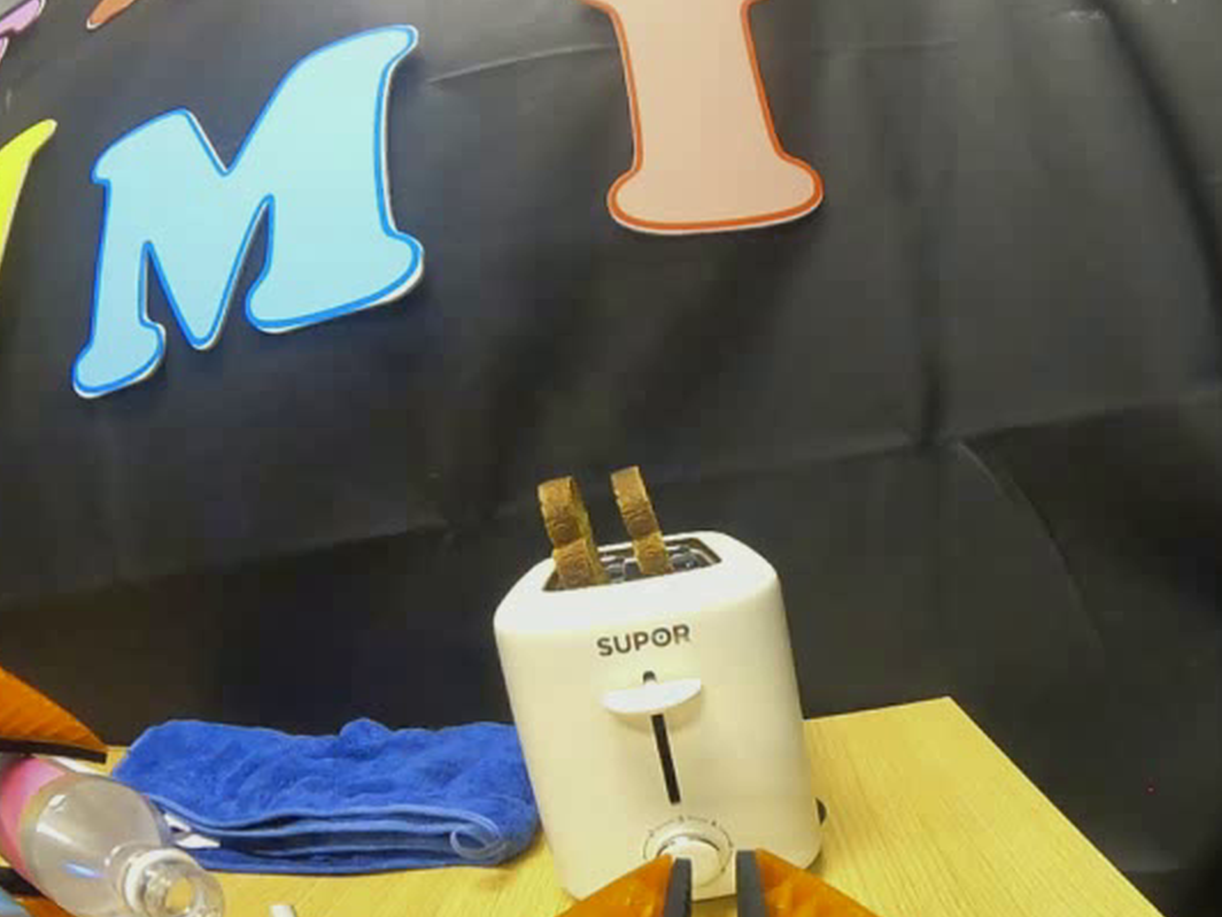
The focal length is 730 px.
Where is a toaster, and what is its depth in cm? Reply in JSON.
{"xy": [655, 699], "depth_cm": 27.2}
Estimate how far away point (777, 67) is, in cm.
48.5
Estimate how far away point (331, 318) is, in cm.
46.8
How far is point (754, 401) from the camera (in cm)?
51.3
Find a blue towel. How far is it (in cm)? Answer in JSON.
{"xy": [347, 803], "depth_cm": 37.1}
